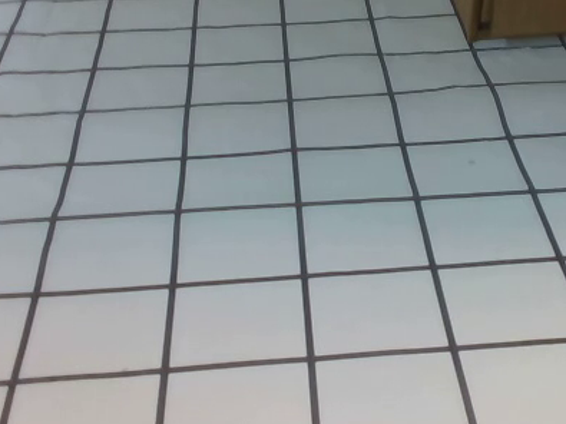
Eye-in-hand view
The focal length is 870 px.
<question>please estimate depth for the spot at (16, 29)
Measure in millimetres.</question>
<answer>469 mm</answer>
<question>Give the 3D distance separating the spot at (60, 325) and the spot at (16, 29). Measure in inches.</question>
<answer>8.7 in</answer>
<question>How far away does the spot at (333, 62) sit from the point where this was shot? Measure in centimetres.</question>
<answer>43.0 cm</answer>
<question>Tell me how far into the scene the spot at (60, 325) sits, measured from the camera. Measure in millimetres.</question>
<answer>305 mm</answer>
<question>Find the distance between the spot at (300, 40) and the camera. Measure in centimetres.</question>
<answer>44.8 cm</answer>
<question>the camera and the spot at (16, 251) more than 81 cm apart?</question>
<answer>no</answer>
